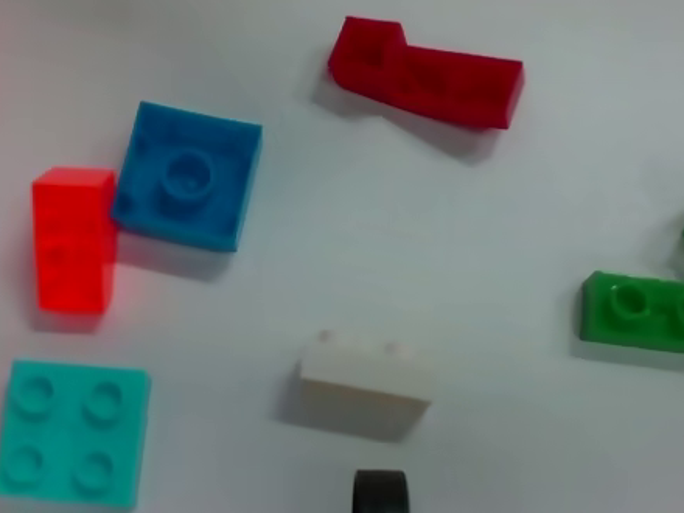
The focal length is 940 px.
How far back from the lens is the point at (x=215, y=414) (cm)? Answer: 22.8 cm from the camera.
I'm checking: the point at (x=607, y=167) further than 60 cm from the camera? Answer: No
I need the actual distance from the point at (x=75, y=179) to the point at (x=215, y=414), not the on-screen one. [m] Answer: Straight line: 0.065 m.
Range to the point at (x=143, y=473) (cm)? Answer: It's about 22.3 cm away.
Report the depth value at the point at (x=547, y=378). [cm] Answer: I'd say 23.3 cm.
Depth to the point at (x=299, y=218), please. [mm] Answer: Roughly 245 mm.
